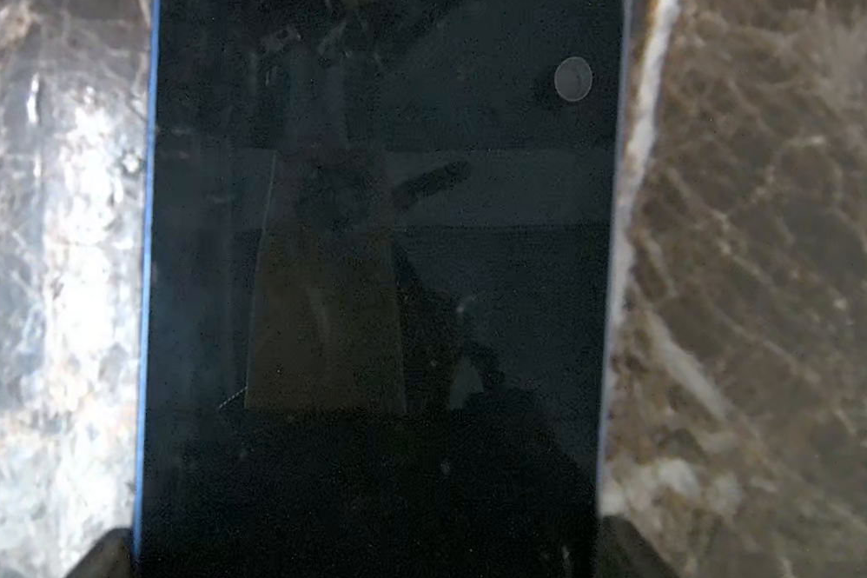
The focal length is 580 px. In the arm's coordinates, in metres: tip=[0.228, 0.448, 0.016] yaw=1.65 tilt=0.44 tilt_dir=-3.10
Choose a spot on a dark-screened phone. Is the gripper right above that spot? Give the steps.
Dark-screened phone: pixel (381, 201)
Where the gripper would land: (360, 552)
Offset right in the picture ≈ 0.003 m
Offset up in the picture ≈ 0.053 m
Picture right, in the arm's axes = (cos(yaw), sin(yaw)) = (cos(1.65), sin(1.65)) = (-0.079, 0.997)
Picture up, in the arm's axes = (-sin(yaw), cos(yaw)) = (-0.997, -0.079)
Move = offset right × picture right + offset up × picture up = 0.003 × (-0.079, 0.997) + 0.053 × (-0.997, -0.079) = (-0.053, -0.001) m
Target = tip + move = (0.228, 0.448) + (-0.053, -0.001) = (0.175, 0.447) m
Length of the move = √((-0.053)² + (-0.001)²) = 0.053 m
Lined up (within 0.02 m)? 0.053 ≥ 0.02, so no
